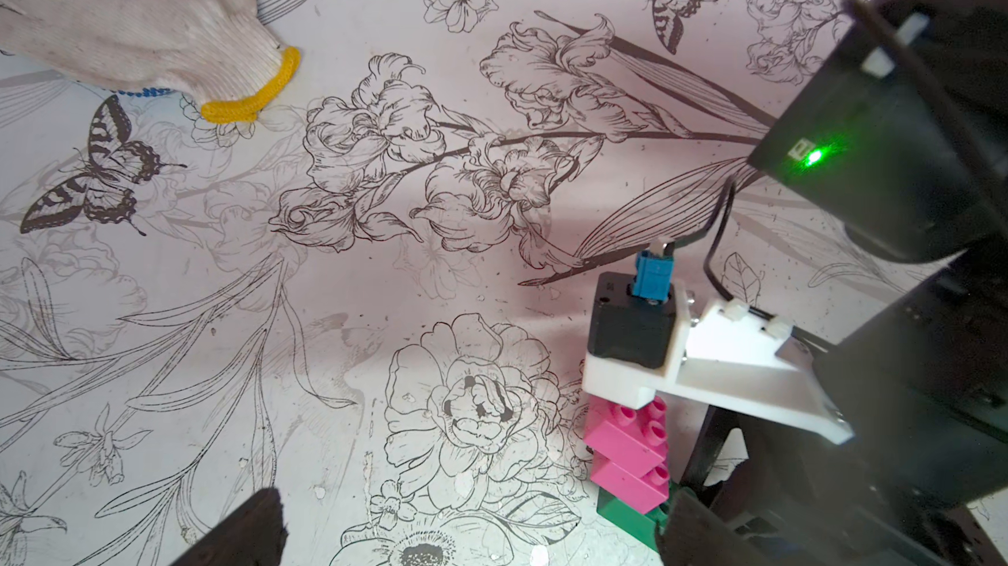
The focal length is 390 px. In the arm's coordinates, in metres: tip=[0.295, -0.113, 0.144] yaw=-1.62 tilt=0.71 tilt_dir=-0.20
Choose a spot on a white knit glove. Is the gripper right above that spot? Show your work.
White knit glove: pixel (130, 22)
Where the gripper would land: (446, 444)
Error right in the picture ~ -0.202 m
Error up in the picture ~ 0.238 m
Picture right, in the arm's axes = (cos(yaw), sin(yaw)) = (cos(-1.62), sin(-1.62)) = (-0.049, -0.999)
Picture up, in the arm's axes = (-sin(yaw), cos(yaw)) = (0.999, -0.049)
Move = error right * picture right + error up * picture up = -0.202 * (-0.049, -0.999) + 0.238 * (0.999, -0.049) = (0.248, 0.190) m
New position = tip + move = (0.295, -0.113) + (0.248, 0.190) = (0.543, 0.077) m
Length of the move = sqrt(0.248**2 + 0.190**2) = 0.312 m
Lined up (within 0.02 m)? 0.312 >= 0.02, so no
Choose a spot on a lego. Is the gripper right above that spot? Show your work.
Lego: pixel (625, 434)
Where the gripper would land: (446, 444)
Error right in the picture ~ 0.079 m
Error up in the picture ~ 0.009 m
Picture right, in the arm's axes = (cos(yaw), sin(yaw)) = (cos(-1.62), sin(-1.62)) = (-0.049, -0.999)
Picture up, in the arm's axes = (-sin(yaw), cos(yaw)) = (0.999, -0.049)
Move = error right * picture right + error up * picture up = 0.079 * (-0.049, -0.999) + 0.009 * (0.999, -0.049) = (0.005, -0.079) m
New position = tip + move = (0.295, -0.113) + (0.005, -0.079) = (0.300, -0.192) m
Length of the move = sqrt(0.005**2 + (-0.079)**2) = 0.079 m
Lined up (within 0.02 m)? 0.079 >= 0.02, so no
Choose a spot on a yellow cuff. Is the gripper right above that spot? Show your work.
Yellow cuff: pixel (218, 111)
Where the gripper would land: (446, 444)
Error right in the picture ~ -0.135 m
Error up in the picture ~ 0.175 m
Picture right, in the arm's axes = (cos(yaw), sin(yaw)) = (cos(-1.62), sin(-1.62)) = (-0.049, -0.999)
Picture up, in the arm's axes = (-sin(yaw), cos(yaw)) = (0.999, -0.049)
Move = error right * picture right + error up * picture up = -0.135 * (-0.049, -0.999) + 0.175 * (0.999, -0.049) = (0.181, 0.126) m
New position = tip + move = (0.295, -0.113) + (0.181, 0.126) = (0.476, 0.013) m
Length of the move = sqrt(0.181**2 + 0.126**2) = 0.221 m
Lined up (within 0.02 m)? 0.221 >= 0.02, so no
